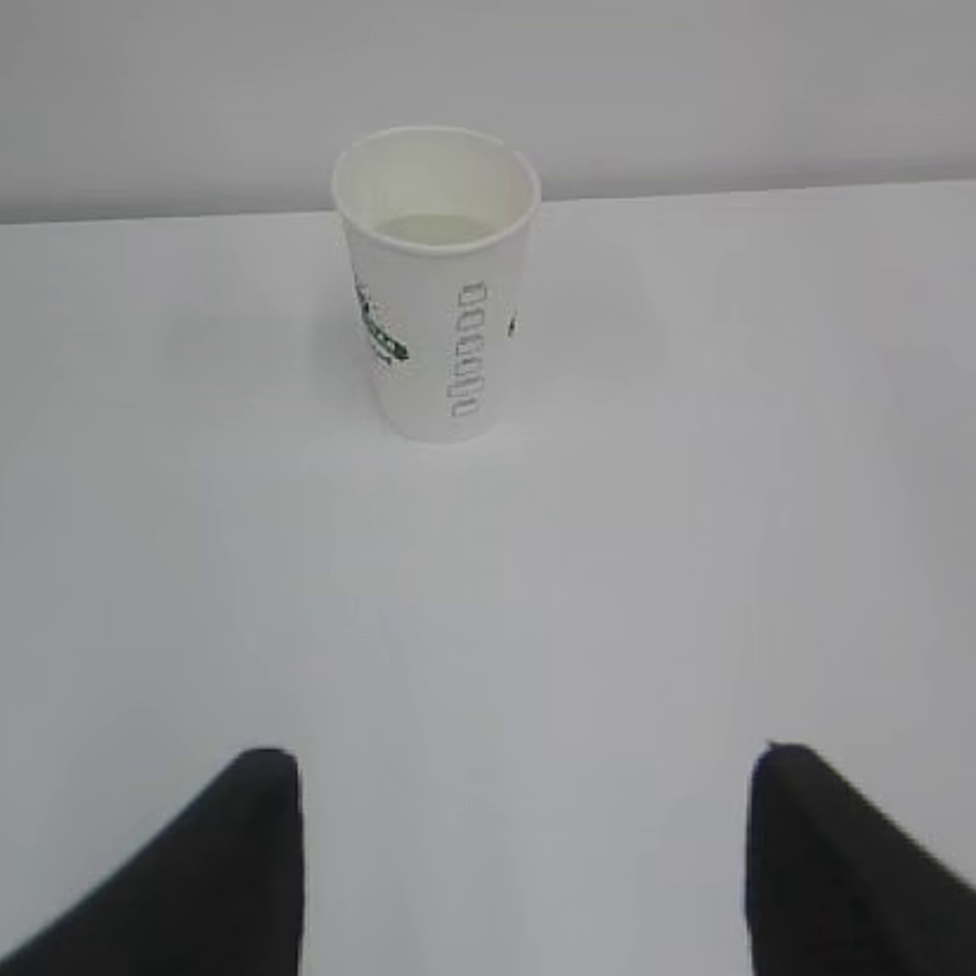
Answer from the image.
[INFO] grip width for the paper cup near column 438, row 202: 6.6 cm.
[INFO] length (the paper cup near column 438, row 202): 13.3 cm.
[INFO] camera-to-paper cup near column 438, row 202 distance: 51.2 cm.
